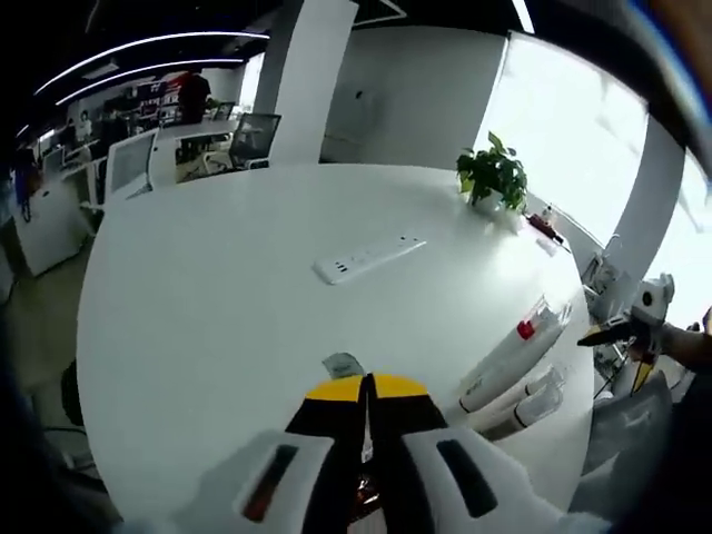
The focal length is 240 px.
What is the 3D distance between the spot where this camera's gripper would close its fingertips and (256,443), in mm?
160

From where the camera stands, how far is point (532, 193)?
1.782 meters

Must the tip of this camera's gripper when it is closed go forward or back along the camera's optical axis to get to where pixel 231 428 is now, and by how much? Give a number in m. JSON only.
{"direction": "forward", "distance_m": 0.042}

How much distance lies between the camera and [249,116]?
1.525 meters

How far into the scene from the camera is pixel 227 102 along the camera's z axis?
231.6 centimetres

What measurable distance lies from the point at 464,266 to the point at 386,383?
0.479 m

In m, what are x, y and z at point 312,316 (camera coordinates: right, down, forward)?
(-0.066, 0.067, 0.309)

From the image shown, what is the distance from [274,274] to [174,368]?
0.212 metres

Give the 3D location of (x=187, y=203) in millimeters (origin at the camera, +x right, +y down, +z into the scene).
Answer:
(-443, -164, 465)

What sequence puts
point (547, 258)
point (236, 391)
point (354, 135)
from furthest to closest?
point (354, 135) → point (547, 258) → point (236, 391)

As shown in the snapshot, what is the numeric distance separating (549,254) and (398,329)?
0.969 metres

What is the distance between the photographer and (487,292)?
0.452 metres

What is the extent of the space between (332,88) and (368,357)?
9.571 ft

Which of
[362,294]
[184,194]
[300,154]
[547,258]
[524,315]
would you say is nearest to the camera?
[362,294]

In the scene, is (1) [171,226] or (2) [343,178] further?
(2) [343,178]

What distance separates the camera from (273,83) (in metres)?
1.845

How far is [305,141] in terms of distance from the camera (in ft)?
8.028

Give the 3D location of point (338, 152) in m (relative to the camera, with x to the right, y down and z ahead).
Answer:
(-0.327, -1.716, 3.230)

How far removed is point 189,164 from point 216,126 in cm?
134.9

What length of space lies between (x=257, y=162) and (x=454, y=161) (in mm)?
1966

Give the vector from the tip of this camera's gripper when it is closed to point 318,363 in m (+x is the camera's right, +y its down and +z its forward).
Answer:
(-0.046, 0.062, 0.132)

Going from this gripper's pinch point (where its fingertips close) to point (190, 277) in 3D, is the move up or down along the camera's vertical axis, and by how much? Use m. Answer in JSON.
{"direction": "up", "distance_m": 0.034}

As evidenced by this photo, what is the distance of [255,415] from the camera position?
0.611ft

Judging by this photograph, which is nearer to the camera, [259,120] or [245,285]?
[245,285]

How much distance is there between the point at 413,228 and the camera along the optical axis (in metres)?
0.600

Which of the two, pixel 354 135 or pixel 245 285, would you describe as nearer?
pixel 245 285

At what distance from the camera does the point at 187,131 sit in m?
1.456
